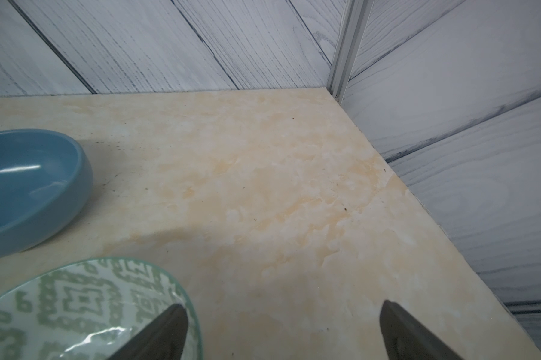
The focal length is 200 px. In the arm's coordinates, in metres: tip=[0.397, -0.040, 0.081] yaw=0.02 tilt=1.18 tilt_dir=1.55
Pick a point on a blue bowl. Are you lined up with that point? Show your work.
Blue bowl: at (45, 165)
Spot straight below the gripper: (276, 329)
Offset right in the image ≈ -0.227 m
Offset up in the image ≈ 0.115 m
Image right, in the arm's axes = (cos(yaw), sin(yaw)) = (cos(0.02), sin(0.02)) = (1.000, 0.020)
Image up, in the arm's axes = (-sin(yaw), cos(yaw)) = (-0.020, 1.000)
Move = offset right * image right + offset up * image up = -0.227 * (1.000, 0.020) + 0.115 * (-0.020, 1.000) = (-0.229, 0.110) m
Target = tip + move = (0.397, -0.040) + (-0.229, 0.110) = (0.168, 0.070) m
Distance to move = sqrt((-0.229)^2 + 0.110^2) = 0.254 m
Lined up (within 0.02 m)? 0.254 >= 0.02, so no
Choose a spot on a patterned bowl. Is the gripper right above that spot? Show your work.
Patterned bowl: at (73, 314)
Spot straight below the gripper: (276, 329)
Offset right in the image ≈ -0.117 m
Offset up in the image ≈ -0.001 m
Image right, in the arm's axes = (cos(yaw), sin(yaw)) = (cos(0.02), sin(0.02)) = (1.000, 0.020)
Image up, in the arm's axes = (-sin(yaw), cos(yaw)) = (-0.020, 1.000)
Move = offset right * image right + offset up * image up = -0.117 * (1.000, 0.020) + (-0.001) * (-0.020, 1.000) = (-0.117, -0.003) m
Target = tip + move = (0.397, -0.040) + (-0.117, -0.003) = (0.280, -0.043) m
Distance to move = sqrt((-0.117)^2 + (-0.003)^2) = 0.117 m
Lined up (within 0.02 m)? 0.117 >= 0.02, so no
